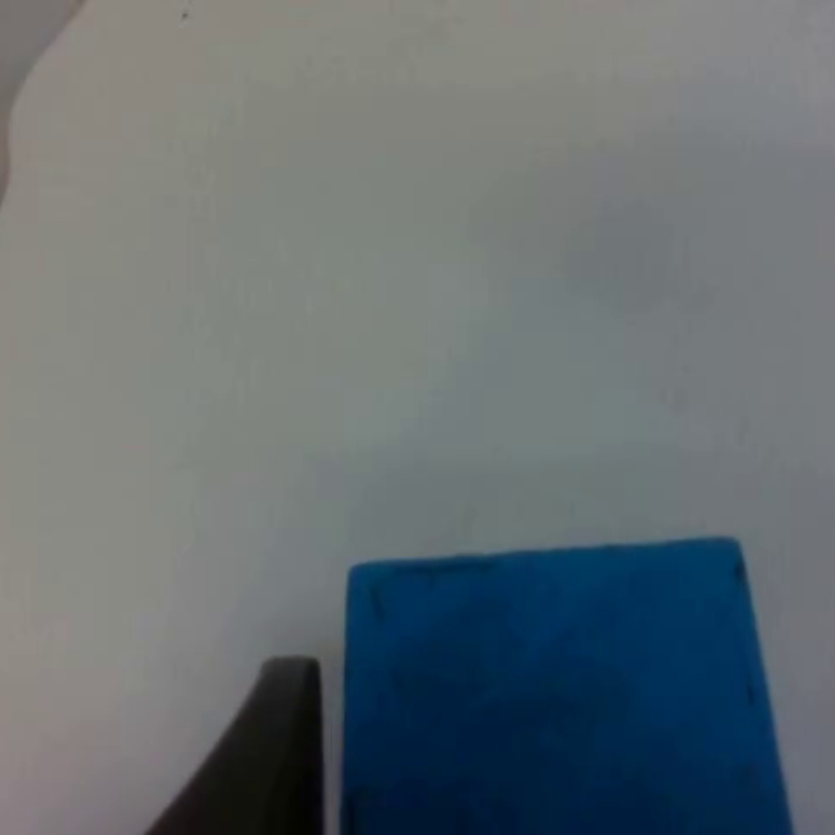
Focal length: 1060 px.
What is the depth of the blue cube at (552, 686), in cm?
11.8
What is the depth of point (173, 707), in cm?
18.8
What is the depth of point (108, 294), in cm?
24.5
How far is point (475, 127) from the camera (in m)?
0.240
